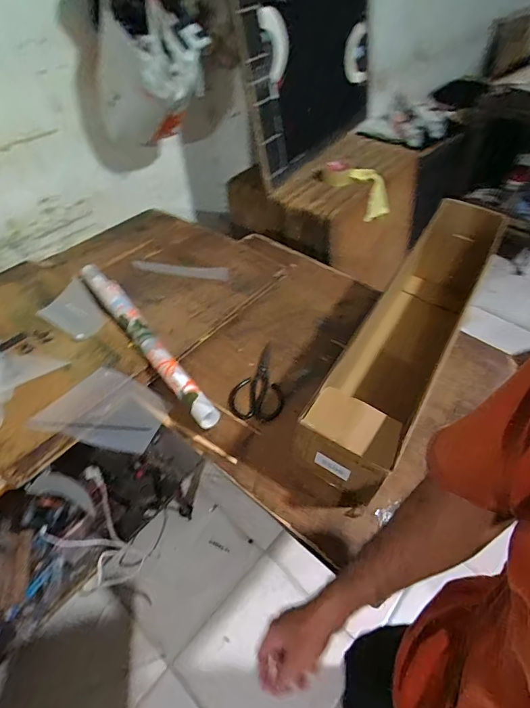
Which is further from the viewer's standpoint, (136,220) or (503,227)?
(136,220)

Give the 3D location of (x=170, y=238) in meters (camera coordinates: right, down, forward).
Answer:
(-0.292, -0.357, 1.232)

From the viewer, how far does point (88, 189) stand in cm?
121.4

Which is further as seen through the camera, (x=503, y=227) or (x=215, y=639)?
(x=215, y=639)

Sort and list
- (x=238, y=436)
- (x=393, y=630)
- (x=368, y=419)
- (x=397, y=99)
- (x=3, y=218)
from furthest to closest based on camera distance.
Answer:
(x=397, y=99)
(x=3, y=218)
(x=393, y=630)
(x=238, y=436)
(x=368, y=419)

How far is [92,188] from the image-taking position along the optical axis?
4.008 feet

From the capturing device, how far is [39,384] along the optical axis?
0.81 m

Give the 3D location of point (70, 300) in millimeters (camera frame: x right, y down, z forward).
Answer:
(-480, -133, 984)

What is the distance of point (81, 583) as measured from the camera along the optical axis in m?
1.12

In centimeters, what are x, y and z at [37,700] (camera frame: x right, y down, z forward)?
(-62.8, 95.5, 110.0)

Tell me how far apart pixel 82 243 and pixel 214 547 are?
3.574ft

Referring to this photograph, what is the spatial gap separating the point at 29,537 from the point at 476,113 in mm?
2626

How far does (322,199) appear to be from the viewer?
48.70 inches

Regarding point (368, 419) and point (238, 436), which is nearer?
point (368, 419)

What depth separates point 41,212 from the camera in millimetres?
1157

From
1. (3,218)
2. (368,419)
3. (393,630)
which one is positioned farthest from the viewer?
(3,218)

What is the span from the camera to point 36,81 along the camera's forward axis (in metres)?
0.99

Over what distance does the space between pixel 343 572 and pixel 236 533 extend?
0.99 meters

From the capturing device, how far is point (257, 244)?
1146 millimetres

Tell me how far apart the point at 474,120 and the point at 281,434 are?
2107 mm

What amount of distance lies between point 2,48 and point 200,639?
1.65 meters

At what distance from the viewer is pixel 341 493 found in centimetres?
68.5

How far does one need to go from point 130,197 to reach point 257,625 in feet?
4.64
